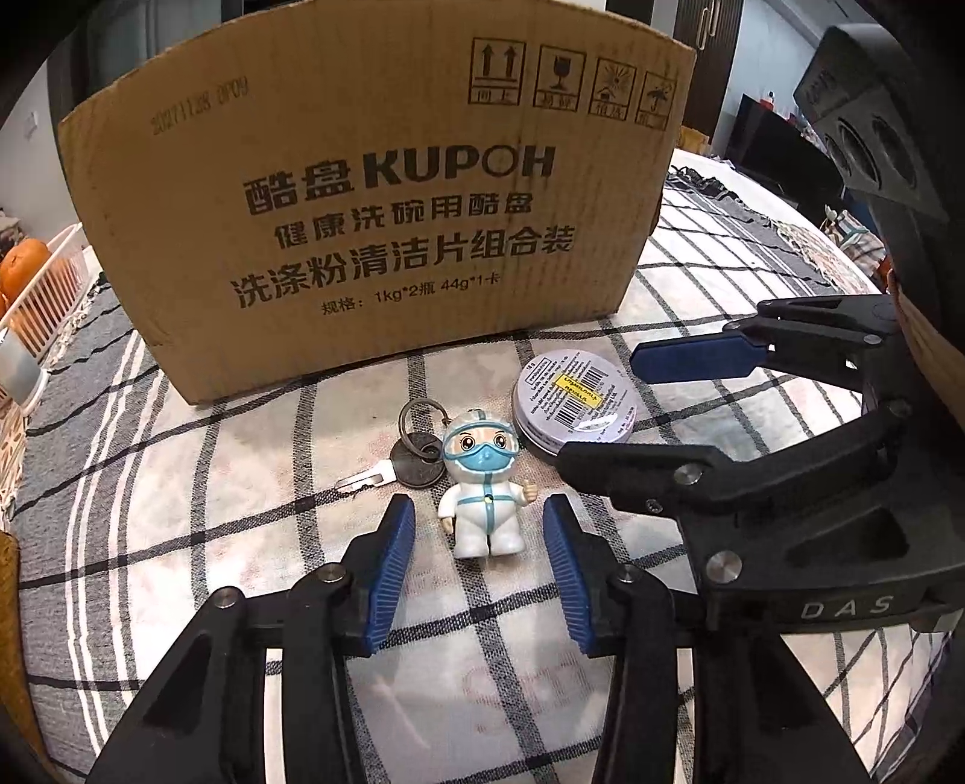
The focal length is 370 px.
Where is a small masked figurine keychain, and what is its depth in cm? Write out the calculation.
Pixel: (480, 445)
Edges: (484, 556), (493, 417)
Apparent span = sqrt((493 - 484)**2 + (556 - 417)**2) = 139 px
Real span ~ 4.5 cm
Distance from the camera = focal length * real span / apparent span = 370 * 4.5 / 139 = 12.0 cm
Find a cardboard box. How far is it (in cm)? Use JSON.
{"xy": [323, 183], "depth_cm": 9.0}
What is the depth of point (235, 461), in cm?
13.4
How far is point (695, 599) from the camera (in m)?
0.067
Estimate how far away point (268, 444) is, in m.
0.140
